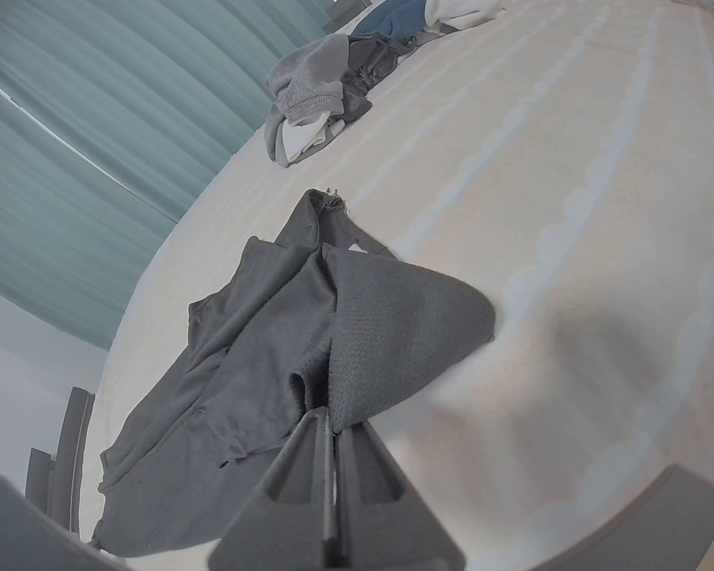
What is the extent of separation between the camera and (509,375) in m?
0.091

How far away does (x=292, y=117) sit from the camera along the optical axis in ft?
0.967

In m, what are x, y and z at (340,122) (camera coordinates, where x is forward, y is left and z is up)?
(0.316, 0.020, 0.235)

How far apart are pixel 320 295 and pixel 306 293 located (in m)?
0.013

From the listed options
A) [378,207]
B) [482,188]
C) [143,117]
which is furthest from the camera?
[143,117]

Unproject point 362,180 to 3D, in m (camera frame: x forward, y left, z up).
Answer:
(0.223, -0.007, 0.100)

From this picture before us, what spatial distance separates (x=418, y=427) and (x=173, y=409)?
0.251m

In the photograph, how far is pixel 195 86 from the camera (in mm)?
941

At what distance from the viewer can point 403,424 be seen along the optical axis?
0.342ft

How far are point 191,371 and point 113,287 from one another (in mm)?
2066

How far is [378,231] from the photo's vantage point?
178mm

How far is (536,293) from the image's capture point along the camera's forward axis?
99mm

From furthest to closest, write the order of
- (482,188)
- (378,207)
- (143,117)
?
1. (143,117)
2. (378,207)
3. (482,188)

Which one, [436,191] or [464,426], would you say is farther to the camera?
[436,191]

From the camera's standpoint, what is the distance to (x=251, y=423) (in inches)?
5.42

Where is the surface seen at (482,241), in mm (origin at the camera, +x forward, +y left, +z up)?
(127, -69, 24)

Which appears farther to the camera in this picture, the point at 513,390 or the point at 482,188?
the point at 482,188

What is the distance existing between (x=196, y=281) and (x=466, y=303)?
423 millimetres

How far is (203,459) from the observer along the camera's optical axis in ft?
0.477

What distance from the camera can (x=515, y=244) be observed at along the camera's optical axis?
0.115 meters

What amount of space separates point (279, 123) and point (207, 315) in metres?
0.349

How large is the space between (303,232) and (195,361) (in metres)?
0.169

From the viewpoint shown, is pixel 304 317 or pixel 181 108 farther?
pixel 181 108
